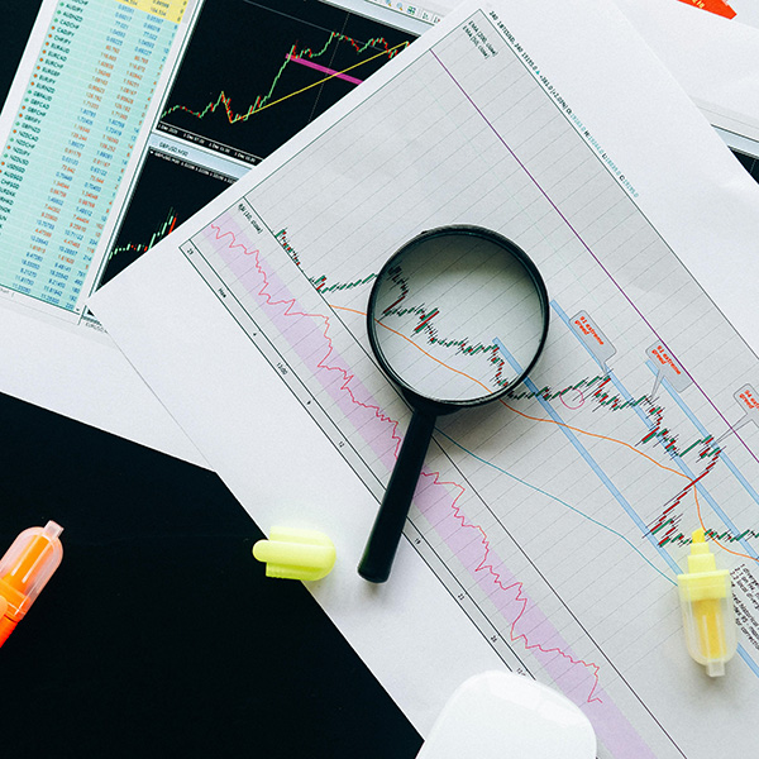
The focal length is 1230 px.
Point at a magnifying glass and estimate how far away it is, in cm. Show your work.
Position in the image: (447, 347)
Opposite edges: (368, 580), (487, 230)
Apparent span = sqrt((487 - 368)**2 + (580 - 230)**2) = 370 px
Real span ~ 13.7 cm
Depth = focal length * real span / apparent span = 1230 * 13.7 / 370 = 45.5 cm
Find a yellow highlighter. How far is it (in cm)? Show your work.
Position in the image: (707, 609)
Opposite edges: (697, 530), (716, 676)
Apparent span = sqrt((716 - 697)**2 + (676 - 530)**2) = 147 px
Real span ~ 5.4 cm
Depth = focal length * real span / apparent span = 1230 * 5.4 / 147 = 45.2 cm
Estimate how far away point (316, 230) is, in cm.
46.5
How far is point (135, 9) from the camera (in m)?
0.480
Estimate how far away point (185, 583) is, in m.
0.474
